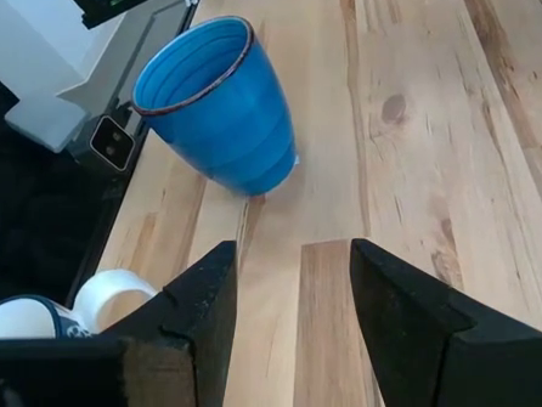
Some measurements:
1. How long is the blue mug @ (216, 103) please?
12.4 cm or so.
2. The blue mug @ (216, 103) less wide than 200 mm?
Yes.
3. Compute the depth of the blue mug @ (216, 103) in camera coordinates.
22.0 cm or so.
